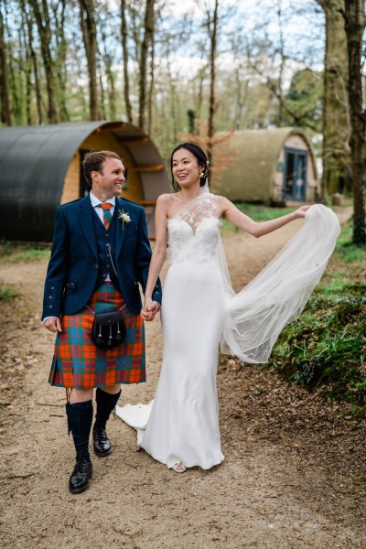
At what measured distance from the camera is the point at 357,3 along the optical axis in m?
7.85

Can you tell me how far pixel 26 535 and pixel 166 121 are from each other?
3188 cm

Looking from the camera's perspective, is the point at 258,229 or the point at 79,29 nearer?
the point at 258,229

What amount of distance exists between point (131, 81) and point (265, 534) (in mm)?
30279

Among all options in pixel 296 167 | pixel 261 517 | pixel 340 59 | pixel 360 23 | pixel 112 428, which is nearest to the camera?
pixel 261 517

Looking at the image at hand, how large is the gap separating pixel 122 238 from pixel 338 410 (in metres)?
2.16

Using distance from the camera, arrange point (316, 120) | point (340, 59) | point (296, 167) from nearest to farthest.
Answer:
point (340, 59) → point (296, 167) → point (316, 120)

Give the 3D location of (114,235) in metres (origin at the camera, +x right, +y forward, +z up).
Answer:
(-0.45, 3.23, 0.26)

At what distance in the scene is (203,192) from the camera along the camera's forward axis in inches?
141

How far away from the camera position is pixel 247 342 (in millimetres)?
3631

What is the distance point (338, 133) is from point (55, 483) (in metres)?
20.8

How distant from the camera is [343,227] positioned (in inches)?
510

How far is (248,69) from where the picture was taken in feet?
97.5

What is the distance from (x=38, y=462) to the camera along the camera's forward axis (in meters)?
3.46

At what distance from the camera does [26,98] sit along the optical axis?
79.8 ft

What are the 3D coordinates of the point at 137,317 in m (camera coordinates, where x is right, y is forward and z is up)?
(-0.31, 3.34, -0.30)

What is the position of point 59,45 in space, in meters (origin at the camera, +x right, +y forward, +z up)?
(-5.28, 20.91, 9.77)

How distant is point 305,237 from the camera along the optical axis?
136 inches

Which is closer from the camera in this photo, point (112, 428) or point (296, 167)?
point (112, 428)

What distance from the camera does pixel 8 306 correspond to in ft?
26.1

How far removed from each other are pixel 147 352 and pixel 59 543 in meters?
3.55

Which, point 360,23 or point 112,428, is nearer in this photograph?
point 112,428

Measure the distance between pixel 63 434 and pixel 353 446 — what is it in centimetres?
220
